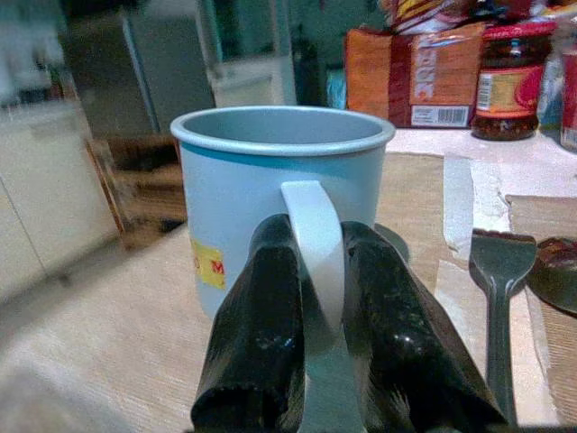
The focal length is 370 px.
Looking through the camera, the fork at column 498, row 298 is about 0.154 metres away.
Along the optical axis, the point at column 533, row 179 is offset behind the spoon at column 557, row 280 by 0.122 metres.
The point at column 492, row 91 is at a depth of 0.372 metres.
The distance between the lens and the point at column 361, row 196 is 0.141 metres.
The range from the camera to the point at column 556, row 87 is 0.367 metres.
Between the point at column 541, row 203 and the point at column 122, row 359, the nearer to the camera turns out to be the point at column 122, row 359.
